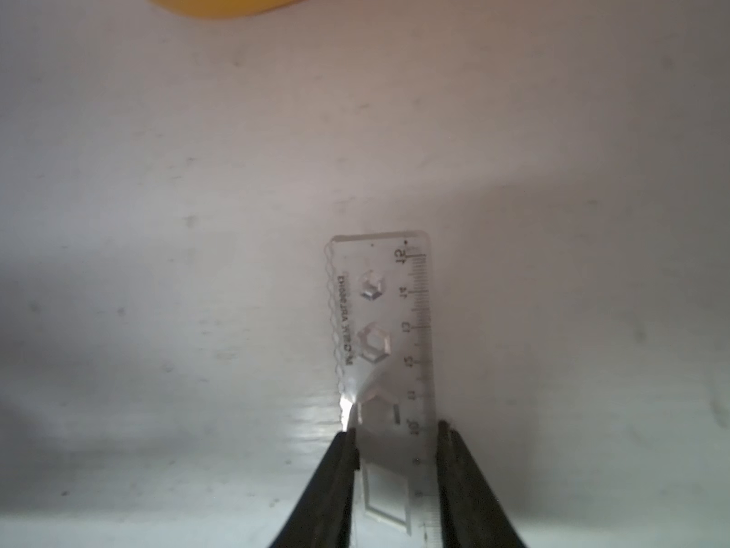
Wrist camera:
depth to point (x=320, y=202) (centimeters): 9.4
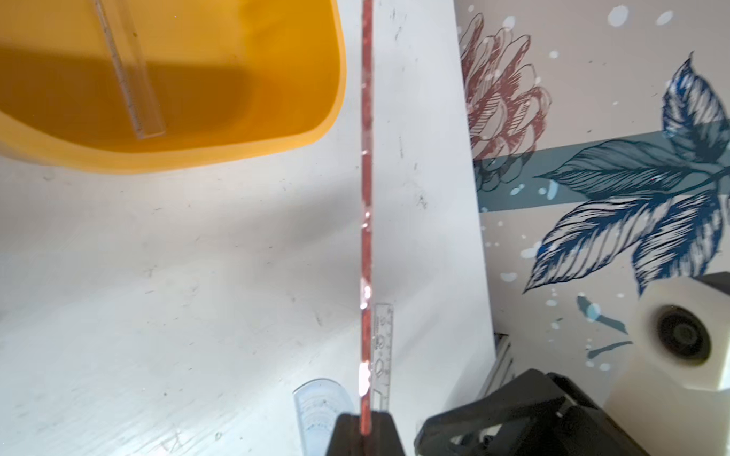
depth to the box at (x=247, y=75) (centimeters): 21.3
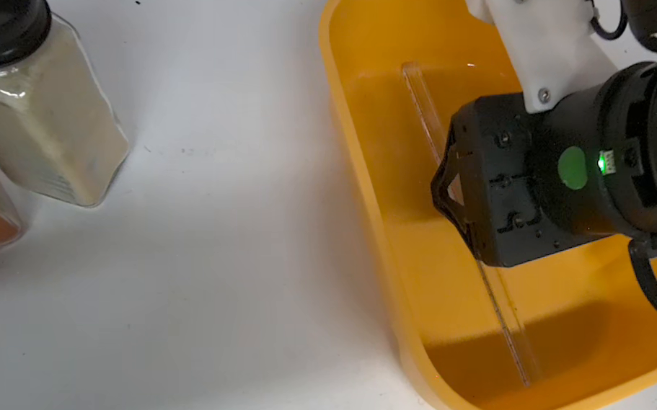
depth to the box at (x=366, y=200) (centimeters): 22.5
